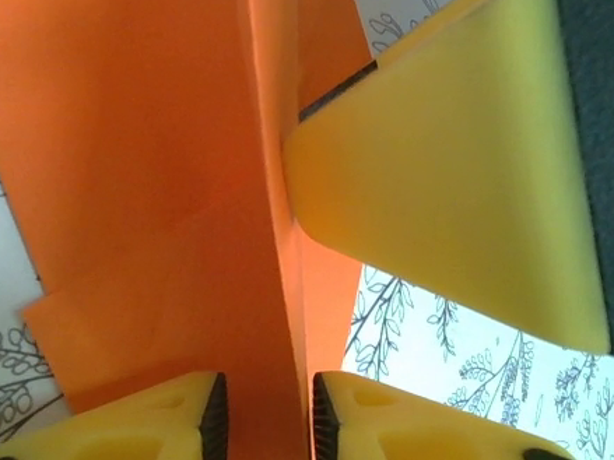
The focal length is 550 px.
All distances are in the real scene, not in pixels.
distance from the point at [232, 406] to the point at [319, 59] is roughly 8 centimeters
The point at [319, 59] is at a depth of 12 centimeters.
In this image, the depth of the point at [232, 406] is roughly 9 centimeters.
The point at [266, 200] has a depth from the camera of 8 centimeters.
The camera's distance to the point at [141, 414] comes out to 7 centimeters.
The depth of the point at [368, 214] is 7 centimeters.
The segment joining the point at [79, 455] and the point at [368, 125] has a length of 5 centimeters.
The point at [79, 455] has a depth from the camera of 7 centimeters.
